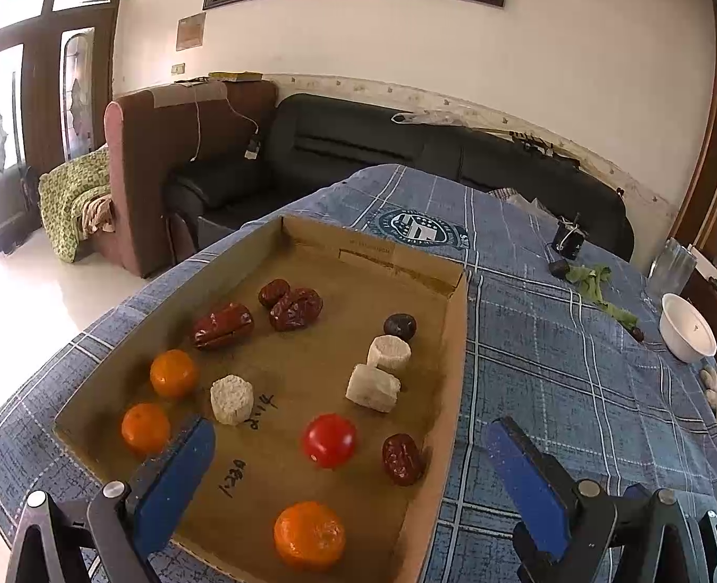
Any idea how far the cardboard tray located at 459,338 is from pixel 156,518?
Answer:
22.3cm
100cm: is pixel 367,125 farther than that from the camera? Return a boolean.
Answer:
true
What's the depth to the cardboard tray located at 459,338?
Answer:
23.6cm
